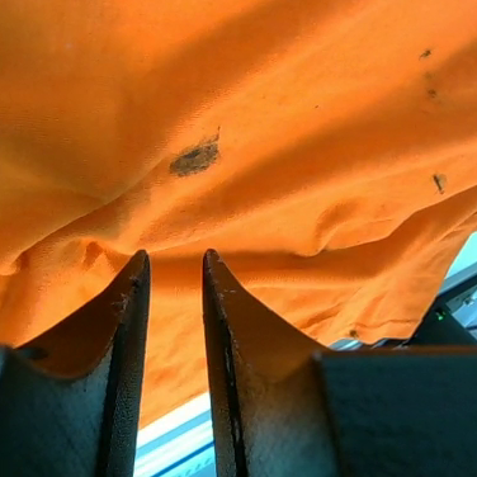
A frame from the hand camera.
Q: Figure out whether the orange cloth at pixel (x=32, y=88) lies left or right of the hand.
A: left
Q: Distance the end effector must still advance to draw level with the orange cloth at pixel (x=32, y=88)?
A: around 1.0cm
